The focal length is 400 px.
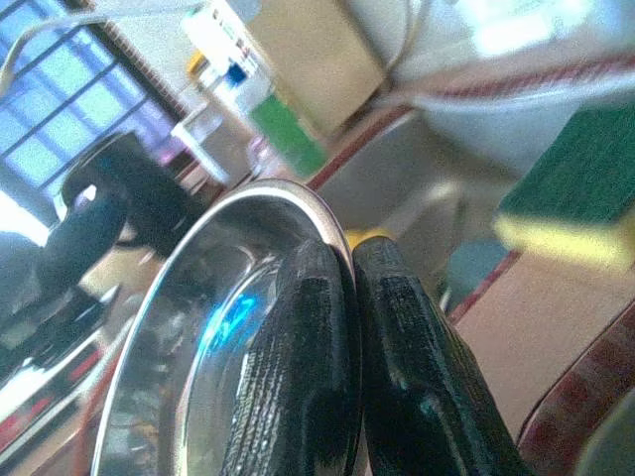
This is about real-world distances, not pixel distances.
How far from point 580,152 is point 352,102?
48.0 centimetres

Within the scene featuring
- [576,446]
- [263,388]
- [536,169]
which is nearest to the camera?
[263,388]

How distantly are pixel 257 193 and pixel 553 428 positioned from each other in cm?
14.0

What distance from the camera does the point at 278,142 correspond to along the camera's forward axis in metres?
0.599

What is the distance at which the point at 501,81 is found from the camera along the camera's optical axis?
41.5 cm

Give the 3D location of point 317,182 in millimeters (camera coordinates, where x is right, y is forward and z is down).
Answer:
(3, 597, -77)

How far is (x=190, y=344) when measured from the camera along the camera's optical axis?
19.0 centimetres

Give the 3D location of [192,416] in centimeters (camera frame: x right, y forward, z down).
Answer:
(-5.5, 17.8, 8.1)

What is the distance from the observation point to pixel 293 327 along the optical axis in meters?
0.064

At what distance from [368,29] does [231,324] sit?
0.614m

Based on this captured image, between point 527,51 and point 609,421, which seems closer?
point 609,421

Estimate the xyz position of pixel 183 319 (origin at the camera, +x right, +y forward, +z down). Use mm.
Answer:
(-63, 190, 41)

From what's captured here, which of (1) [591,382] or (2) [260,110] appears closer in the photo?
(1) [591,382]

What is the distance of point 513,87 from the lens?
1.269 feet

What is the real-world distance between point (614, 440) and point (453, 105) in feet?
1.290

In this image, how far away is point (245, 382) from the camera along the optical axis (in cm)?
6.2

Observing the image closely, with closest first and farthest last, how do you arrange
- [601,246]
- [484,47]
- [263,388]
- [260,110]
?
1. [263,388]
2. [601,246]
3. [484,47]
4. [260,110]

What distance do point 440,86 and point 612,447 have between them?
1.572 ft

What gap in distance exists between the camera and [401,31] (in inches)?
23.33

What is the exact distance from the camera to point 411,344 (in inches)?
2.45

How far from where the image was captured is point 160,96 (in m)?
1.149

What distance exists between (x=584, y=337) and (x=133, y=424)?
0.194 metres

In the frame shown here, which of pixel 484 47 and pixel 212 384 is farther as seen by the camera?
pixel 484 47
